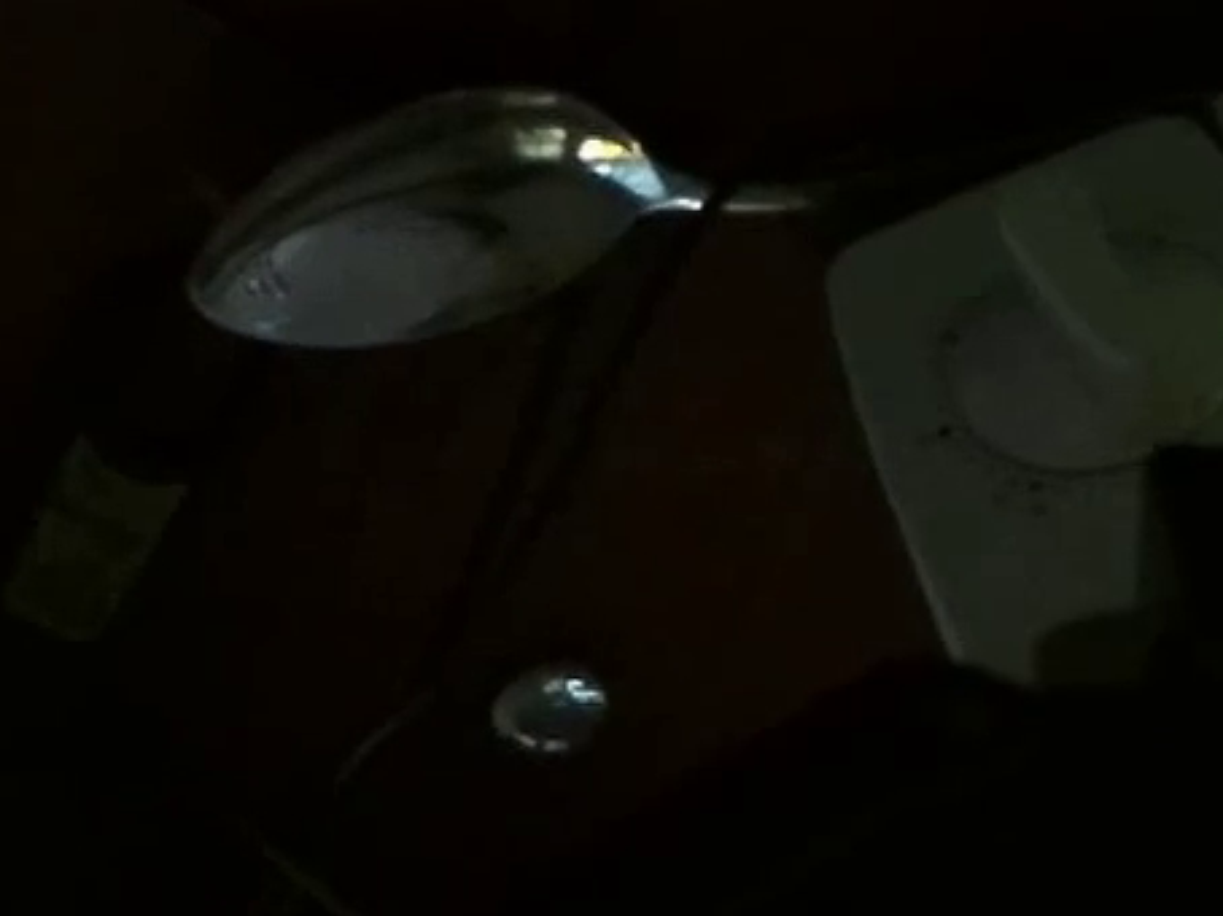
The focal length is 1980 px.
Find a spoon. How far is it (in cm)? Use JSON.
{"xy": [426, 222], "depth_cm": 26.2}
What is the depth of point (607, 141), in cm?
26.9
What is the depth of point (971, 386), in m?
0.260
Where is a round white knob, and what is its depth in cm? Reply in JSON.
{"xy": [1097, 356], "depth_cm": 24.8}
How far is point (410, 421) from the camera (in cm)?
31.0
